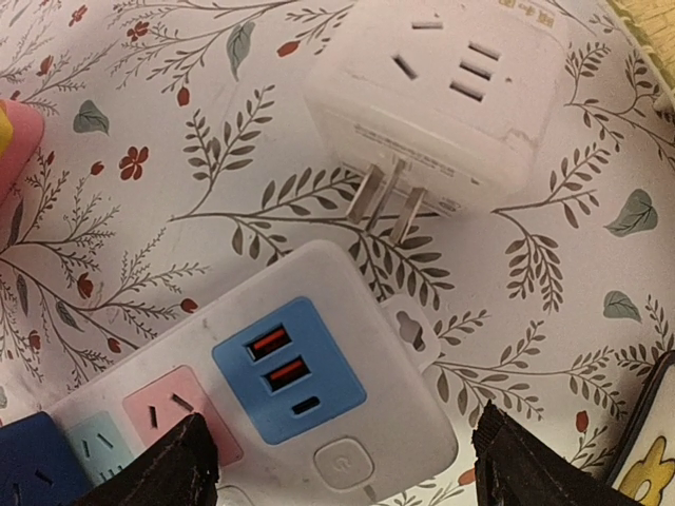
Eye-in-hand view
Tell me whether the jaws would still fall short of the white plug at (x=429, y=94) once pushed 1.1 inches along their axis. Reply YES or NO.

NO

can u tell if the white plug at (x=429, y=94) is left or right of gripper

Right

